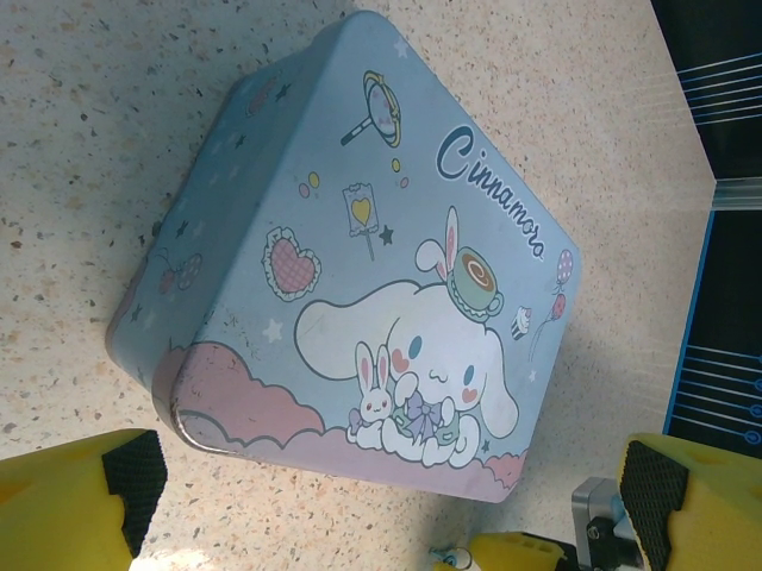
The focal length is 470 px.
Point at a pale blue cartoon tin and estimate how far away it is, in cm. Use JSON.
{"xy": [357, 249], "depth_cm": 13.6}
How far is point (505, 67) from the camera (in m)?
0.30
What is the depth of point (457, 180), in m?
0.16
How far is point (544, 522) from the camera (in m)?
0.41
